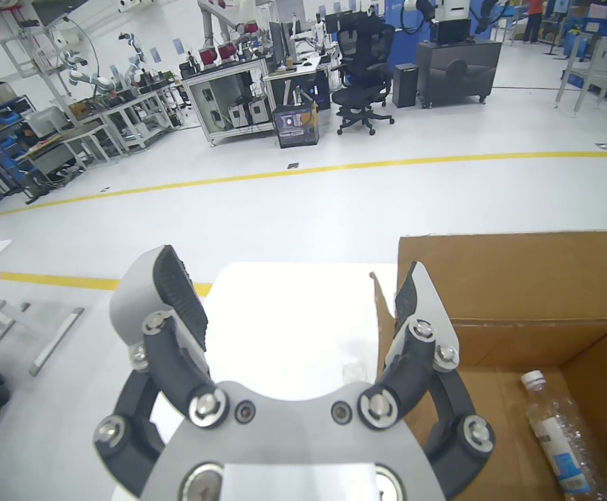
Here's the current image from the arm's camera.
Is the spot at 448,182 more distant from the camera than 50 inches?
yes
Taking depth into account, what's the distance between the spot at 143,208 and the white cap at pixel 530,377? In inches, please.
114.1 inches or so.
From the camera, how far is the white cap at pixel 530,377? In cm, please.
Around 31.8 centimeters.
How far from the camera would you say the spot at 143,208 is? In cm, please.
Depth: 234.2 centimeters.
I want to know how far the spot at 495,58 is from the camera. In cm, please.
231.2 centimeters.
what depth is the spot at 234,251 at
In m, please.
About 1.646 meters.
